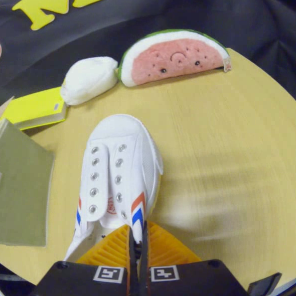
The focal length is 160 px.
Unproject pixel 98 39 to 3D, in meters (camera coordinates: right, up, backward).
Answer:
(-0.183, 0.497, -0.470)

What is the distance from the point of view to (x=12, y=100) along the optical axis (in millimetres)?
430

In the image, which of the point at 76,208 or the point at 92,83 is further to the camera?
the point at 92,83

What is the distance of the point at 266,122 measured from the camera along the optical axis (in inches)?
10.15

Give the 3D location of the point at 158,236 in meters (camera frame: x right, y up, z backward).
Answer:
(0.009, -0.078, -0.108)

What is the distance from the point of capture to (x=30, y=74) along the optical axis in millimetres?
517

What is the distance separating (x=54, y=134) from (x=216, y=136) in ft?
1.357

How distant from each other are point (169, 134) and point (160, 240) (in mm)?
231

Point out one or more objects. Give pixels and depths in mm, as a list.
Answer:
- watermelon plush (171, 58): 308 mm
- wooden table (240, 138): 255 mm

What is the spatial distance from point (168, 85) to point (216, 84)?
126 millimetres

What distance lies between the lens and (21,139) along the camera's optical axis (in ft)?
0.878

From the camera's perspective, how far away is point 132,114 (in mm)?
365

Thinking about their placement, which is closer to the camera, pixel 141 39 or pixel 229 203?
pixel 229 203

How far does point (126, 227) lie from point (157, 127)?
0.779ft

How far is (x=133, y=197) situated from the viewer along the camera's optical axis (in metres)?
0.129

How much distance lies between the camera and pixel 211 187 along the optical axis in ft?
0.713

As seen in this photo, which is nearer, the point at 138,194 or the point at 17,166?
the point at 138,194

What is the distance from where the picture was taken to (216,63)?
1.038ft
